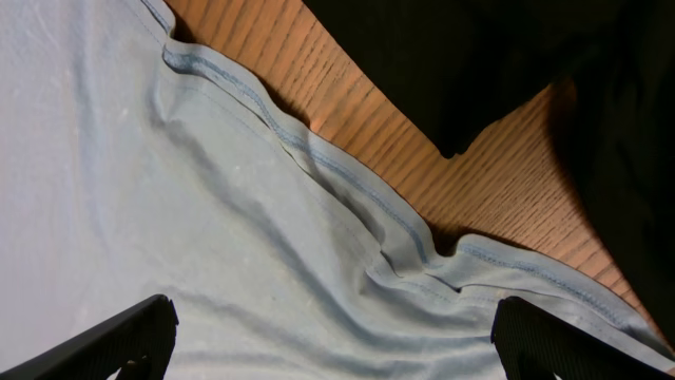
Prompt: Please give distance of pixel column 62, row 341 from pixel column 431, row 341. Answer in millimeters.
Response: 334 millimeters.

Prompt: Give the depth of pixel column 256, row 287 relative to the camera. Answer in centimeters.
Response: 25.1 centimeters.

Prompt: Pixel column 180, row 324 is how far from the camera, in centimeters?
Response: 27.9 centimeters.

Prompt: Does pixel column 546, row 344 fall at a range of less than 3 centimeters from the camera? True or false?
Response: False.

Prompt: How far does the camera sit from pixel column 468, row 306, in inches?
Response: 8.7 inches.

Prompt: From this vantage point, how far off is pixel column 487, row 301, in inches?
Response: 8.6 inches.

